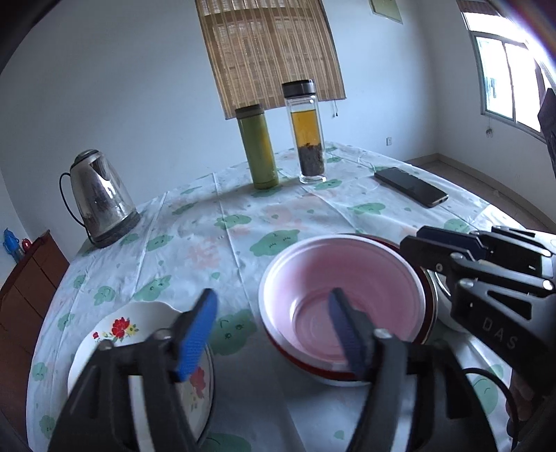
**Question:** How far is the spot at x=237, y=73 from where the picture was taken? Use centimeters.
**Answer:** Roughly 133.1 centimeters.

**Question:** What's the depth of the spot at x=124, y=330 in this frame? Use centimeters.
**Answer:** Roughly 17.1 centimeters.

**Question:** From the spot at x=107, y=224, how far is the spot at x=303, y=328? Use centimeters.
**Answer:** Roughly 51.8 centimeters.

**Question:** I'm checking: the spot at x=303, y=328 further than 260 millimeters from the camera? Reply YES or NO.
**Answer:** NO.

